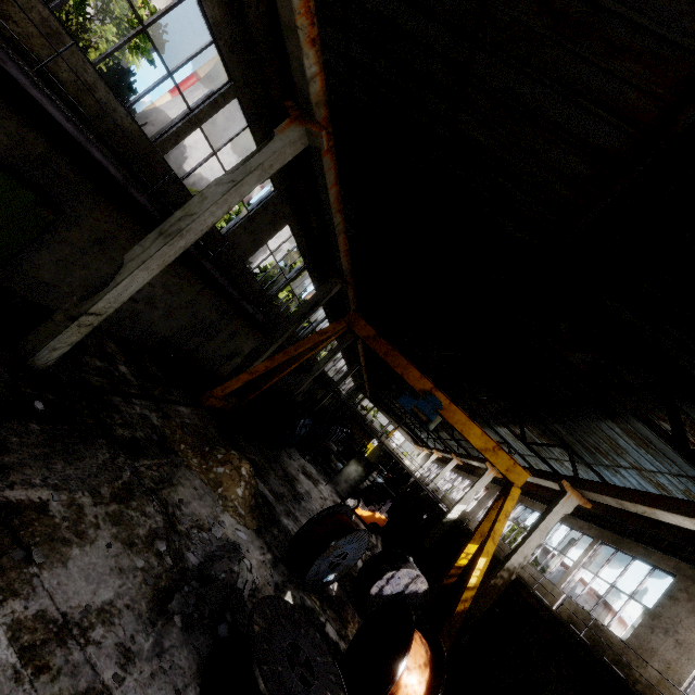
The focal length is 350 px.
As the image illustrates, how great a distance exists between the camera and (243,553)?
25.0 ft

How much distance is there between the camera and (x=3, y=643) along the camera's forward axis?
338 centimetres

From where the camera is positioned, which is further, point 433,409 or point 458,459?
point 458,459

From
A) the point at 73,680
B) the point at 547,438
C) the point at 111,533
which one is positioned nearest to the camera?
the point at 73,680

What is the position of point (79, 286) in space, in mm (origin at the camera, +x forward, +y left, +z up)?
(9789, 7541, 1728)

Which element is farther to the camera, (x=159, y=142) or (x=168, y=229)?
(x=159, y=142)

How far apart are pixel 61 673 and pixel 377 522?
58.9ft

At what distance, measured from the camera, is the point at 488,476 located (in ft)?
69.6

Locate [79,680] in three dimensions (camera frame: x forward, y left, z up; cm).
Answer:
(363, 280, -348)

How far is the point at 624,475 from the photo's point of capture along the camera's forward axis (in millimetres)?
12844

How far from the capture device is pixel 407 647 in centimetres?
619

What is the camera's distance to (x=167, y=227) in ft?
23.7

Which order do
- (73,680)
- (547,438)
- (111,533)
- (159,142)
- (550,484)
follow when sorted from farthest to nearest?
1. (547,438)
2. (550,484)
3. (159,142)
4. (111,533)
5. (73,680)

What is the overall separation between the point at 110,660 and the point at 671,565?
15174 mm

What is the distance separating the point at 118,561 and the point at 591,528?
1795cm

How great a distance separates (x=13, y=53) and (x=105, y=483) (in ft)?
20.5

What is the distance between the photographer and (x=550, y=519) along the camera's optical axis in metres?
12.5

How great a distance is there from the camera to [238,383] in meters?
13.2

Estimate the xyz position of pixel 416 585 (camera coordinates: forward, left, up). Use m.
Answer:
(10.39, -2.06, -7.13)

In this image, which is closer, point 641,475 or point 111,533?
point 111,533

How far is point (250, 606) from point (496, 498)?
9862 millimetres

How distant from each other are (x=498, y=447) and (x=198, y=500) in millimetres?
10510

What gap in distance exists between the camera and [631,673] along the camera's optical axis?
31.3 feet
